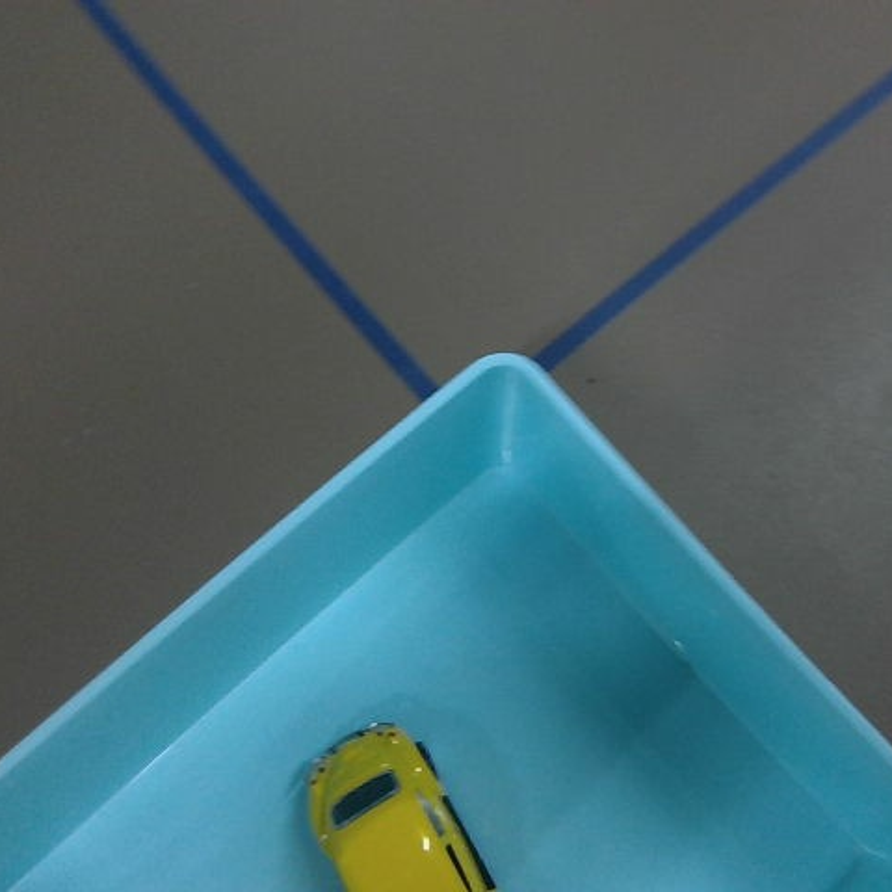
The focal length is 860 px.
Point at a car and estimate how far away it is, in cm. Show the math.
Position in the image: (387, 826)
Opposite edges: (330, 858), (448, 799)
Apparent size = sqrt((448 - 330)^2 + (858 - 799)^2) = 132 px
True size ≈ 4.6 cm
Depth = focal length * true size / apparent size = 860 * 4.6 / 132 = 30.0 cm
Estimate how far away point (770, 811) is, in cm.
34.8
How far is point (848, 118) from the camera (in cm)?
45.5
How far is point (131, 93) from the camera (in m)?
0.447
